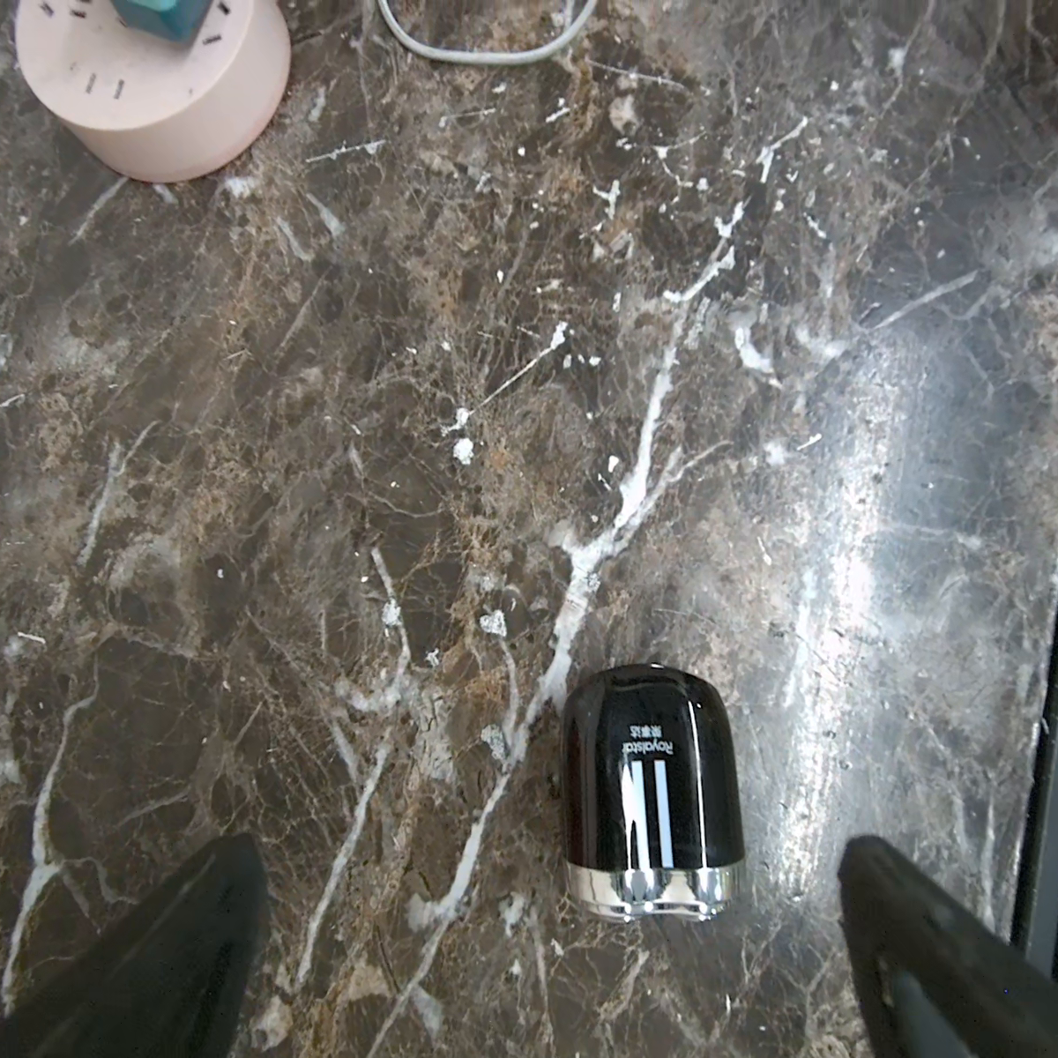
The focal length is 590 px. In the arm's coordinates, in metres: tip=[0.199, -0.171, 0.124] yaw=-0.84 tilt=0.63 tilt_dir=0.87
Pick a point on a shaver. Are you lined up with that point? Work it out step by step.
Shaver: at (657, 850)
Going straight down, the gripper lands at: (578, 745)
Offset right in the image ≈ 0.023 m
Offset up in the image ≈ -0.026 m
Image right, in the arm's axes = (cos(yaw), sin(yaw)) = (cos(-0.84), sin(-0.84)) = (0.667, -0.745)
Image up, in the arm's axes = (-sin(yaw), cos(yaw)) = (0.745, 0.667)
Move = offset right × image right + offset up × image up = 0.023 × (0.667, -0.745) + (-0.026) × (0.745, 0.667) = (-0.004, -0.034) m
Target = tip + move = (0.199, -0.171) + (-0.004, -0.034) = (0.195, -0.205) m
Distance to move = √((-0.004)² + (-0.034)²) = 0.034 m
Lined up (within 0.02 m)? 0.034 ≥ 0.02, so no
